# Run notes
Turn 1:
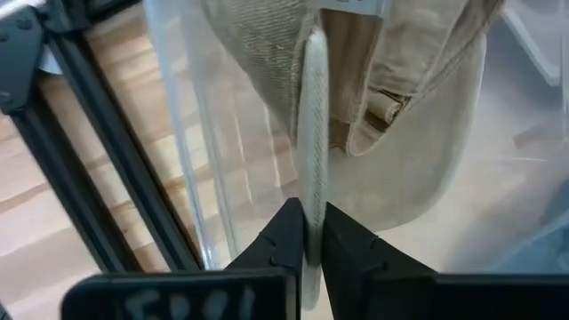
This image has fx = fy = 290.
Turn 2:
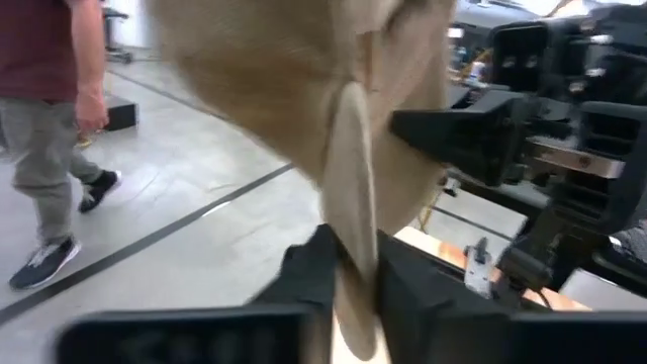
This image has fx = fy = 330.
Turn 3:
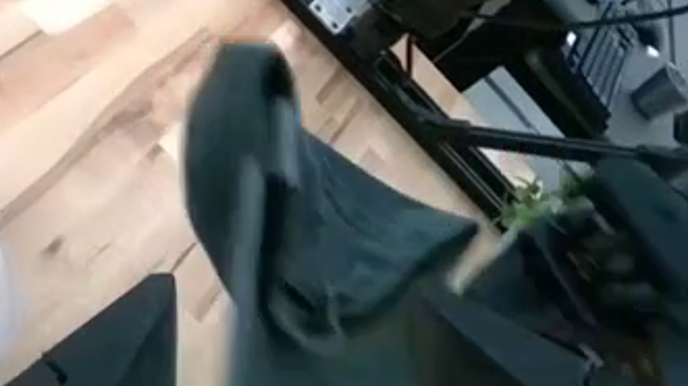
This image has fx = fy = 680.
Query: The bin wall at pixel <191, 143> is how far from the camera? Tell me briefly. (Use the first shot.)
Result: Roughly 24.9 cm from the viewpoint.
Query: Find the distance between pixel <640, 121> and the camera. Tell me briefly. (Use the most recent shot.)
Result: That's 140.2 cm.
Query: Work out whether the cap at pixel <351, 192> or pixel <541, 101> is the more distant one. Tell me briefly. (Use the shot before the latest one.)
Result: That's pixel <541, 101>.
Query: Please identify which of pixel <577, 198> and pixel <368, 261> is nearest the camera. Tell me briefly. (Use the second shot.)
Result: Pixel <368, 261> is the nearer one.
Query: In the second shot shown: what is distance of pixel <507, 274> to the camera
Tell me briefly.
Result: Approximately 66.1 cm.
